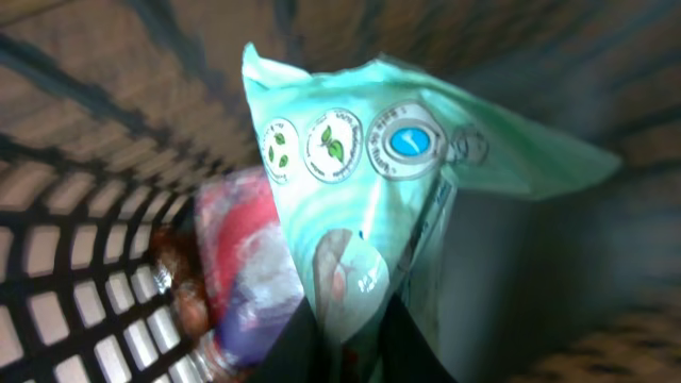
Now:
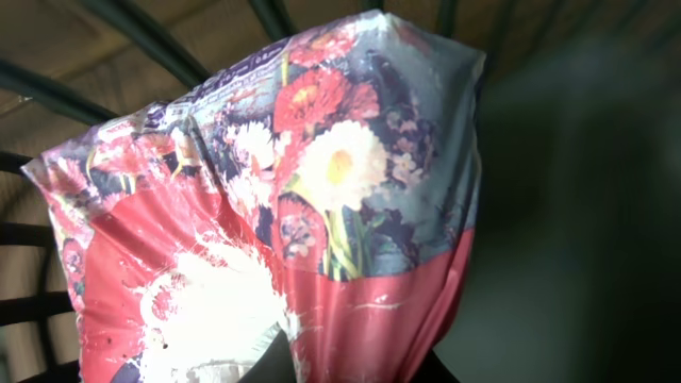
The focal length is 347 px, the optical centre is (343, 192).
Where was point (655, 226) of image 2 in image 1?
[552, 216]
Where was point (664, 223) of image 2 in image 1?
[557, 215]
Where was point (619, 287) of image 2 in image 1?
[524, 264]
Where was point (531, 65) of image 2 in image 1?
[472, 79]
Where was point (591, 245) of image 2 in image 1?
[507, 231]
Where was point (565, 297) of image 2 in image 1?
[486, 272]
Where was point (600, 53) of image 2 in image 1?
[524, 76]
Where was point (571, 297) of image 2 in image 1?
[490, 272]
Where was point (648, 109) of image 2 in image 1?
[553, 125]
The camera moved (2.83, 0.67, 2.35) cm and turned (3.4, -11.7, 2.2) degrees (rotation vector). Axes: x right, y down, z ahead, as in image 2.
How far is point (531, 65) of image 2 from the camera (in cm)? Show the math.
Match in image 1: (472, 79)
Lens distortion: small
Corrected for the turn = (472, 79) rotated by (-3.4, 11.7, -2.2) degrees = (552, 84)
Parallax in x = 552 - 531 = 21 px
Pixels from centre = 552 - 343 = 209 px
Depth = (focal length * move right - pixels from centre * move ahead) / parallax = (347 * 2.83 - 209 * 2.35) / 21 = (982.01 - 491.15) / 21 = 490.86 / 21 = 23.4 cm
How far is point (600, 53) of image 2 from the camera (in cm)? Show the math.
Match in image 1: (524, 76)
Lens distortion: small
Corrected for the turn = (524, 76) rotated by (-3.4, 11.7, -2.2) degrees = (616, 75)
Parallax in y = 75 - 53 = 22 px
Pixels from centre = 75 - 192 = -117 px
Depth = (focal length * move down - pixels from centre * move ahead) / parallax = (347 * 0.67 - (-117) * 2.35) / 22 = (232.49 - (-274.95)) / 22 = 507.44 / 22 = 23.1 cm
